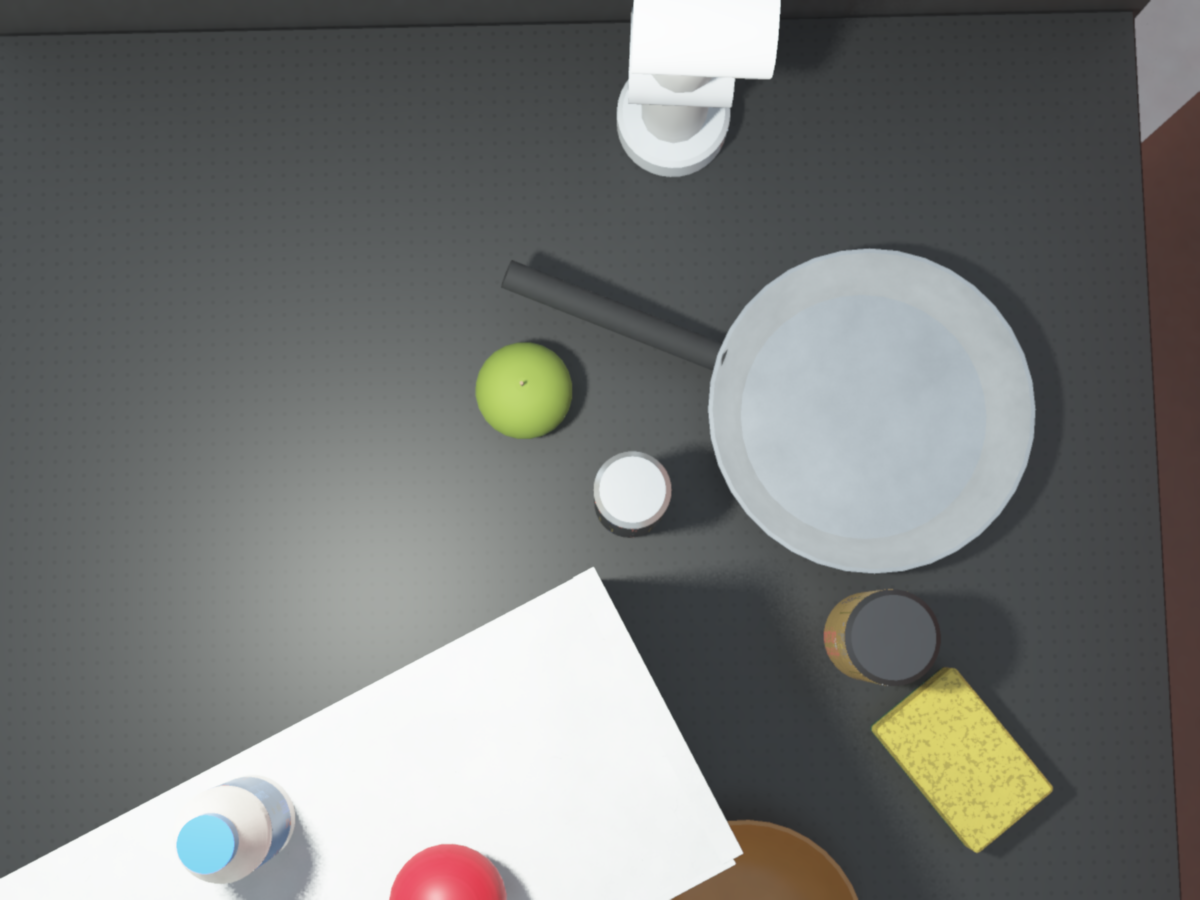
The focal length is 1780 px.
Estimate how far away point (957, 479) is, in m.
1.34
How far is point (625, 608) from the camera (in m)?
1.34
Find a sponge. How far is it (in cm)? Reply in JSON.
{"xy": [961, 758], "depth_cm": 128.8}
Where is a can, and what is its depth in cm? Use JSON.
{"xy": [631, 494], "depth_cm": 121.2}
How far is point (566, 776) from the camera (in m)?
1.05
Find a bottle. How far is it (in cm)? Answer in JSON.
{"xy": [233, 828], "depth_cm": 93.0}
